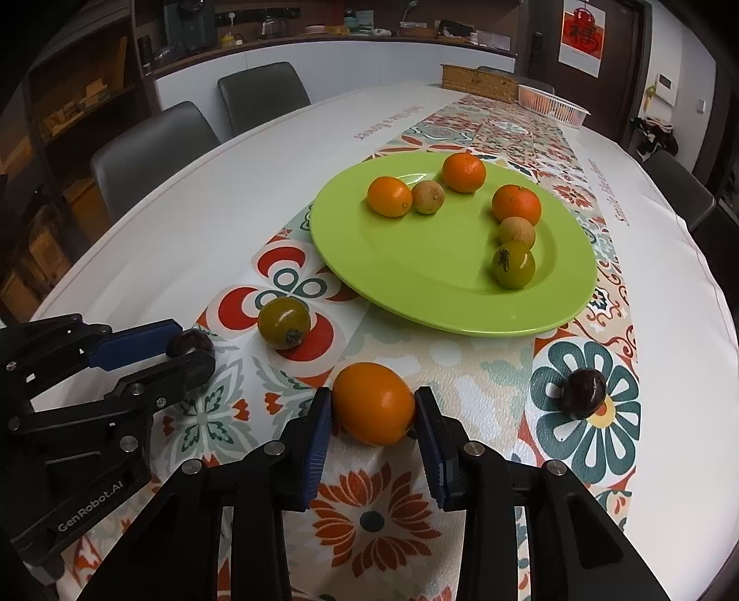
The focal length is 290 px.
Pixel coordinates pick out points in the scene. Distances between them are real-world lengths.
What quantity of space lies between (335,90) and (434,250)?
1540mm

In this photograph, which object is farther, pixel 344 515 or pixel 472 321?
pixel 472 321

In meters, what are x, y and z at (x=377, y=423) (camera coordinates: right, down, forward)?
(0.001, 0.040, 0.103)

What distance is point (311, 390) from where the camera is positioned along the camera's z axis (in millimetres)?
138

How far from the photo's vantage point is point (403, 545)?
0.093m

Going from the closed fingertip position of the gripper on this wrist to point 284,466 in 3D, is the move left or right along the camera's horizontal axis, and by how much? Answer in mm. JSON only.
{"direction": "left", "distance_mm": 27}

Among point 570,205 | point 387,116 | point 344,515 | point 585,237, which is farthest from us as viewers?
point 387,116

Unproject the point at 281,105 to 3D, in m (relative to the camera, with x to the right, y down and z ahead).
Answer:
(-0.358, -0.822, 0.832)

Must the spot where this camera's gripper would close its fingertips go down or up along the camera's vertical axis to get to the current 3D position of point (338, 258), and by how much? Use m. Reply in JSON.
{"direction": "up", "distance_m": 0.072}

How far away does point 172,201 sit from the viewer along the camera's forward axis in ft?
0.907

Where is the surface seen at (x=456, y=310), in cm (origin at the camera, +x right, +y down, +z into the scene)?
(4.3, -0.4, 14.3)

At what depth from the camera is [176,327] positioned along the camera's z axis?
136 millimetres

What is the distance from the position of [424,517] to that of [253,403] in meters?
0.099

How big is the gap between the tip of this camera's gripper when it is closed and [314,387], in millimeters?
32

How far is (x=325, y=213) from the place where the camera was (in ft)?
0.633

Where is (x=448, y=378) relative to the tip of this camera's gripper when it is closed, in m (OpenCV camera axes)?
(0.037, -0.006, 0.011)

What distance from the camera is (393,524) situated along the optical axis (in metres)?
0.099

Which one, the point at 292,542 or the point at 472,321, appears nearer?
the point at 292,542

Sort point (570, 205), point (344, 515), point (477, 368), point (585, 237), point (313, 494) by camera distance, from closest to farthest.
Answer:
1. point (313, 494)
2. point (344, 515)
3. point (477, 368)
4. point (585, 237)
5. point (570, 205)

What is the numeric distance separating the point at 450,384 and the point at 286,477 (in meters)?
0.094

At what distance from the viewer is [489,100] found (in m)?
0.657

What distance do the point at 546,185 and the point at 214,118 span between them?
1032 millimetres

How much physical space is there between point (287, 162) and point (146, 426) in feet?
1.071

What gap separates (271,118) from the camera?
823 millimetres

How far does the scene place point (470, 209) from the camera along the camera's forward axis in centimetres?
22.1

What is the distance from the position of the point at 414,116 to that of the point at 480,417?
528 millimetres

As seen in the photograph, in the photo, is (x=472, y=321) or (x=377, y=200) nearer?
(x=472, y=321)
